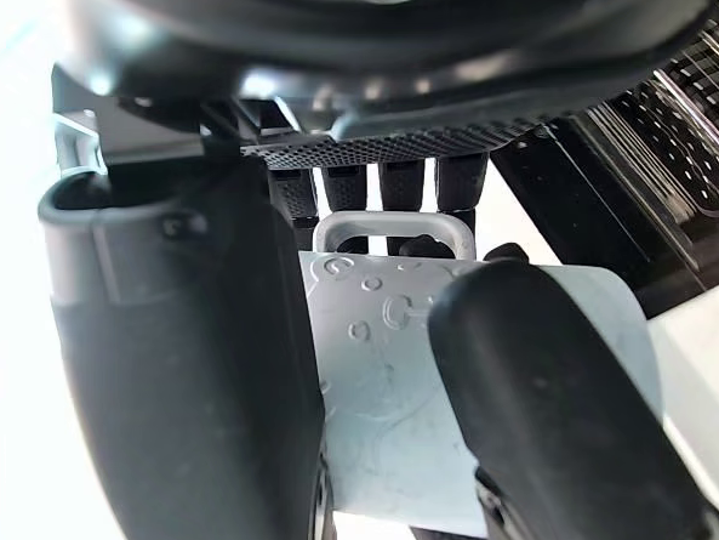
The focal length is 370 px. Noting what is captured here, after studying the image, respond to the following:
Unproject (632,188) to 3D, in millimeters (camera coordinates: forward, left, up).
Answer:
(410, -309, 92)

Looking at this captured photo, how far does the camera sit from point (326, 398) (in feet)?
0.26

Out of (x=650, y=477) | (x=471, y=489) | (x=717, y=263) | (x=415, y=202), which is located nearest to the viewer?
(x=650, y=477)

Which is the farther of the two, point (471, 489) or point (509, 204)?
point (509, 204)

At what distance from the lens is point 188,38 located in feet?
0.14

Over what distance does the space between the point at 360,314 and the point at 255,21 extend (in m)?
0.06

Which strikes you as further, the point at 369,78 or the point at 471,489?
the point at 471,489

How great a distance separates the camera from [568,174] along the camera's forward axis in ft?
1.41

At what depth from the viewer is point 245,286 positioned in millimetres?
51

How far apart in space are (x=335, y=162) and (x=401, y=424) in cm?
6.9

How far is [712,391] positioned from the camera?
1.105 feet

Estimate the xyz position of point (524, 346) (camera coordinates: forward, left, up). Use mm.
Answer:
(47, -21, -10)

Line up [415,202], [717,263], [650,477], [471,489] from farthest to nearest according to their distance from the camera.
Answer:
[717,263] > [415,202] > [471,489] > [650,477]

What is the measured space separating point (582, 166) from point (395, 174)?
0.40 m

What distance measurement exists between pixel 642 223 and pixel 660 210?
25 mm

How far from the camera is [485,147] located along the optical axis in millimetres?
84

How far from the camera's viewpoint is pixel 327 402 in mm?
79

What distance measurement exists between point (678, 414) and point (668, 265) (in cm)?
14.9

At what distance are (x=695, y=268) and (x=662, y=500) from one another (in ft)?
1.51

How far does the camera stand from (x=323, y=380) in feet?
0.27

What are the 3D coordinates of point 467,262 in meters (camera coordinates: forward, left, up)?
(0.089, -0.026, 0.002)

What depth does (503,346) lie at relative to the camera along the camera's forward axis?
0.156 feet
